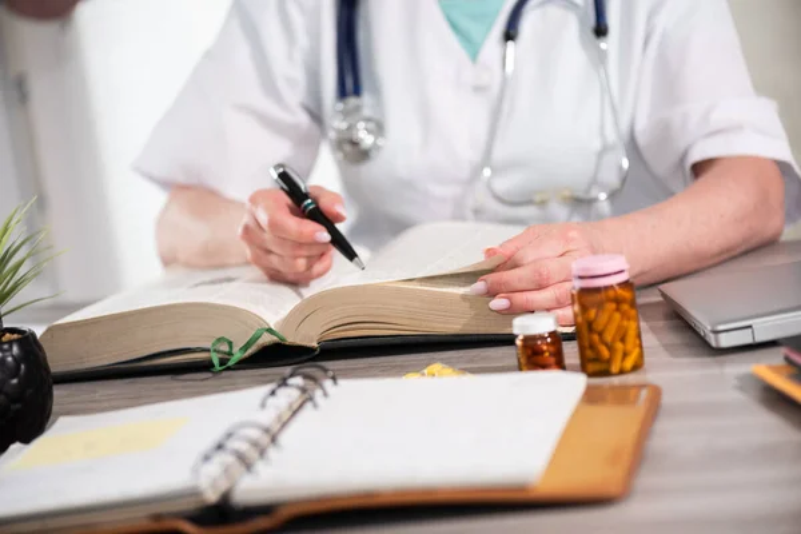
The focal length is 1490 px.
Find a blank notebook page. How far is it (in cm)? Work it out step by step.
Position in the image: (418, 435)
Endpoints: (234, 489), (576, 406)
Apparent size = √((576 − 234)² + (489 − 406)²) = 352 px
True size ≈ 19.7 cm
Distance = focal length × true size / apparent size = 1490 × 19.7 / 352 = 83.4 cm
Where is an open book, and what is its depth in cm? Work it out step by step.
Position in the image: (298, 315)
Endpoints: (46, 343), (518, 231)
Apparent size = √((518 − 46)² + (343 − 231)²) = 485 px
True size ≈ 37.4 cm
Distance = focal length × true size / apparent size = 1490 × 37.4 / 485 = 114.9 cm
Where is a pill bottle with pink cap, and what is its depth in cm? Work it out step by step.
Position in the image: (606, 317)
Endpoints: (597, 255), (613, 374)
Apparent size = √((613 − 597)² + (374 − 255)²) = 120 px
True size ≈ 7.8 cm
Distance = focal length × true size / apparent size = 1490 × 7.8 / 120 = 96.8 cm
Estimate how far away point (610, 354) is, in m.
0.977
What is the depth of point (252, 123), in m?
1.612
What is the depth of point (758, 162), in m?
1.381
